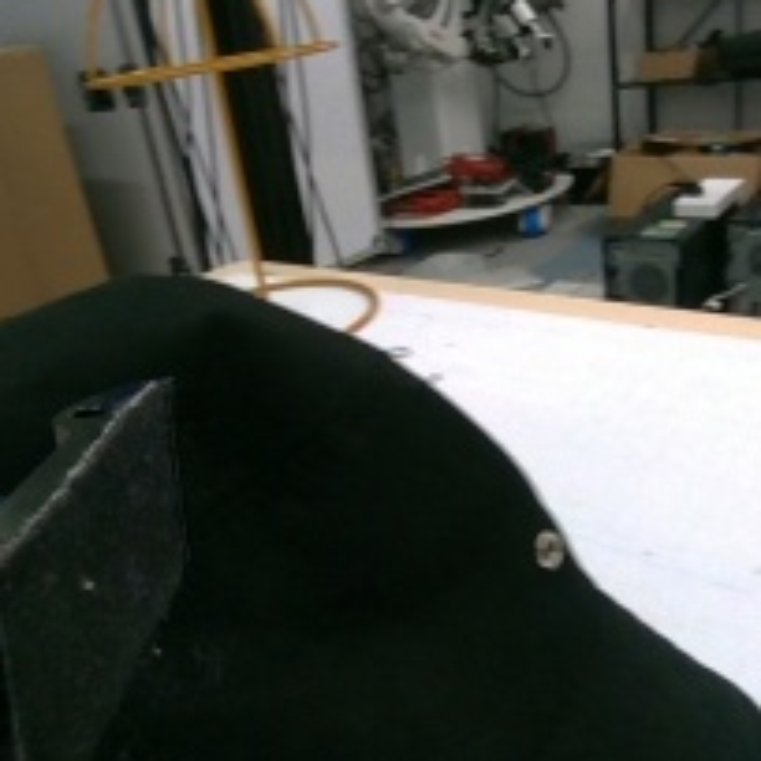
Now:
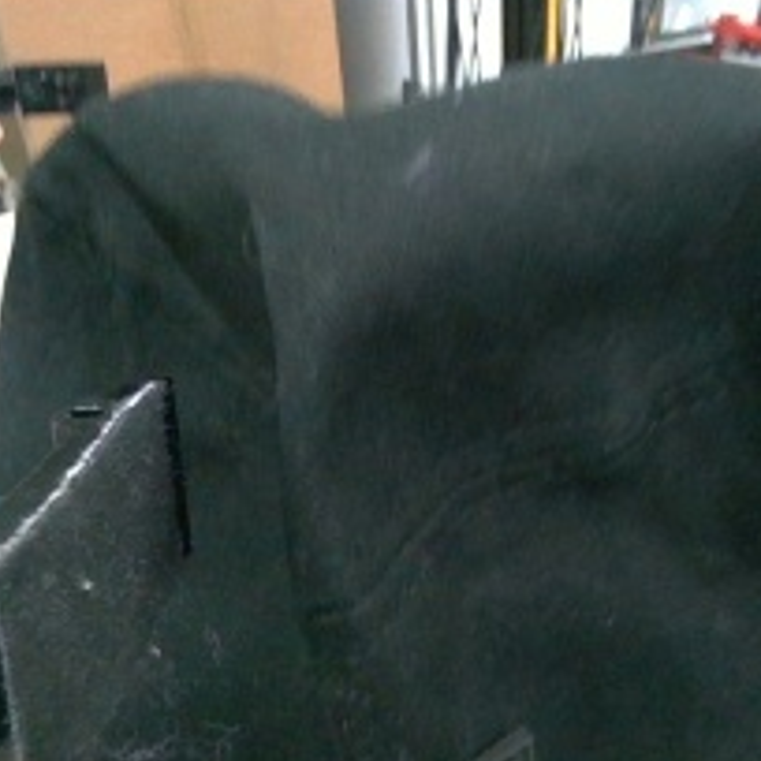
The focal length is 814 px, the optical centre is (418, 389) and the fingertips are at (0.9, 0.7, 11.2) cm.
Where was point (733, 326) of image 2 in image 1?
[239, 462]
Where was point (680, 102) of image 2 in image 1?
[124, 318]
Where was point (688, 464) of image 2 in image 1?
[241, 567]
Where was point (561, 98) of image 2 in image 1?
[31, 331]
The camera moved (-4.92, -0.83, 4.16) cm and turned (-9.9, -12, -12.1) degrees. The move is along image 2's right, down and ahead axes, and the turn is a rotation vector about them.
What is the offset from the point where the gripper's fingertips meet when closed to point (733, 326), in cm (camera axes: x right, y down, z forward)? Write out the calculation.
Same point in image 1: (239, 462)
Lens distortion: small
With the camera's turn undone = (239, 462) rotated by (9.9, 12, 12.1) degrees = (415, 301)
Parallax in x = 415 − 733 = -318 px
Pixels from centre = 415 − 418 = -3 px
Depth = (focal length × move right − pixels from centre × move ahead) / parallax = (814 × (-4.92) − (-3) × 4.16) / (-318) = (-4004.88 − (-12.48)) / (-318) = -3992.4 / (-318) = 12.6 cm
Right of the camera = (x − centre x) × depth / focal length = (733 − 418) × 12.6 / 814 = 4.9 cm
Down from the camera = (y − centre y) × depth / focal length = (326 − 389) × 12.6 / 814 = -1.0 cm
From the fingertips = (right, down, depth) − fingertips = (4.9, -1.0, 12.6) − (0.9, 0.7, 11.2) = (4.0, -1.7, 1.4) cm
Would closing now pinch that exact spot? no
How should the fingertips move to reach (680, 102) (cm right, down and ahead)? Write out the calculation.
Same point in image 1: (124, 318)
Lens distortion: small
With the camera's turn undone = (124, 318) rotated by (9.9, 12, 12.1) degrees = (333, 138)
Parallax in x = 333 − 680 = -347 px
Pixels from centre = 333 − 418 = -85 px
Depth = (focal length × move right − pixels from centre × move ahead) / parallax = (814 × (-4.92) − (-85) × 4.16) / (-347) = (-4004.88 − (-353.6)) / (-347) = -3651.28 / (-347) = 10.5 cm
Right of the camera = (x − centre x) × depth / focal length = (680 − 418) × 10.5 / 814 = 3.4 cm
Down from the camera = (y − centre y) × depth / focal length = (102 − 389) × 10.5 / 814 = -3.7 cm
From the fingertips = (right, down, depth) − fingertips = (3.4, -3.7, 10.5) − (0.9, 0.7, 11.2) = (2.5, -4.4, -0.7) cm
Would closing now pinch that exact spot? no
